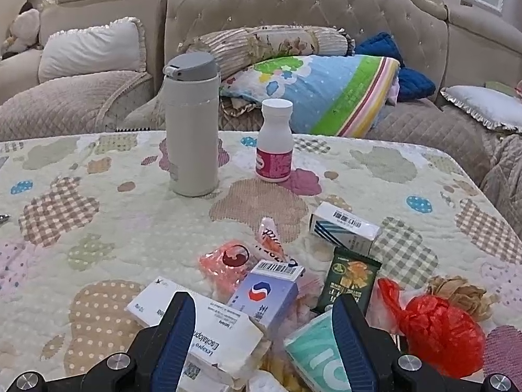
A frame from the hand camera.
**Question:** how long is the white pill bottle at [274, 145] actually, not in the image
Roughly is fine.
**Answer:** 0.11 meters

**Question:** how wide the white pill bottle at [274, 145] is? Roughly is fine.
**Answer:** 0.05 meters

**Question:** Along the viewing direction, how far away is the white pill bottle at [274, 145]? Roughly is fine.
**Answer:** 0.41 meters

